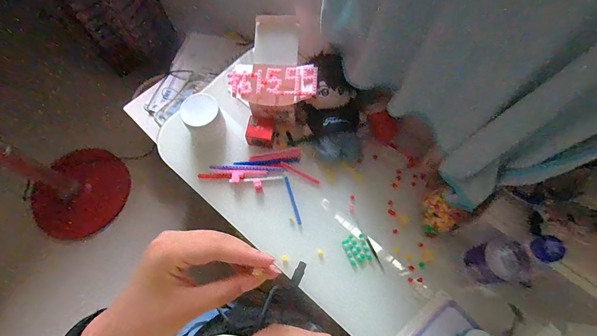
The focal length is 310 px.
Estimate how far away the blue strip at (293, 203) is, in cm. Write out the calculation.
Edge pixels: (285, 175), (299, 225)
Actual size ≈ 10.4 cm
Apparent size = sqrt((299 - 285)^2 + (225 - 175)^2) = 52 px
Distance from the camera = focal length * actual size / apparent size = 310 * 10.4 / 52 = 62.0 cm
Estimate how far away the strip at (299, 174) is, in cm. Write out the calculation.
Edge pixels: (279, 163), (320, 184)
Actual size ≈ 9.4 cm
Apparent size = sqrt((320 - 279)^2 + (184 - 163)^2) = 46 px
Distance from the camera = focal length * actual size / apparent size = 310 * 9.4 / 46 = 63.3 cm
